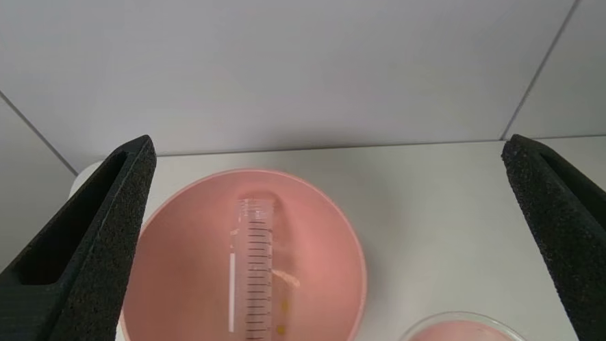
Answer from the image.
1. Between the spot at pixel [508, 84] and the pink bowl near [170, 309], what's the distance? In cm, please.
29.7cm
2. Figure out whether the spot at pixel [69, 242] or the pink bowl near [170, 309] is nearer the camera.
The spot at pixel [69, 242]
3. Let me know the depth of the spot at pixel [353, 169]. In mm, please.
391mm
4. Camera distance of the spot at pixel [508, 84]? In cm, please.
33.6cm
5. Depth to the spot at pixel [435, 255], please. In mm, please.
349mm
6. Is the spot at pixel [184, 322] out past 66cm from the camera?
No
